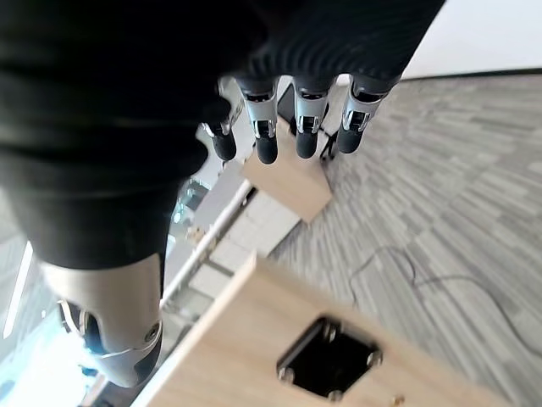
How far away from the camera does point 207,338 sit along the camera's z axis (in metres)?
0.228

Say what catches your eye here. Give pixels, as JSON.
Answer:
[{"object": "catch", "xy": [329, 367]}]

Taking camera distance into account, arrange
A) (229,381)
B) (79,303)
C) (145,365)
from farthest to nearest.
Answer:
(229,381)
(145,365)
(79,303)

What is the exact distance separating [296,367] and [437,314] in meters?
0.945

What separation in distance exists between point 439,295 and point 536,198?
0.442 m

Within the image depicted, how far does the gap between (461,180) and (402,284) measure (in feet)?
1.764

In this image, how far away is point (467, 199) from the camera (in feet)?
3.626

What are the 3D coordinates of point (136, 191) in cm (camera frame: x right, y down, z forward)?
(-3.2, -0.7, 7.1)

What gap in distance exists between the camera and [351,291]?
1.399 m

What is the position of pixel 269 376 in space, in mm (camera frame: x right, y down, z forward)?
(10, 141, 237)

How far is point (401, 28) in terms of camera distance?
6.8cm

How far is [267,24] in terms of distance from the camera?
0.064 m

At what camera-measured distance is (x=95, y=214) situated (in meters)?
0.069

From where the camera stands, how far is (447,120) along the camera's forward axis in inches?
60.54

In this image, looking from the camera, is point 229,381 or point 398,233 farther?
point 398,233

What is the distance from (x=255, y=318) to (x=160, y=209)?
16.7cm

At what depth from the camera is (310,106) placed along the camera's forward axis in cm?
15.4

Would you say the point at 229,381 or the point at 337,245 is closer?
the point at 229,381
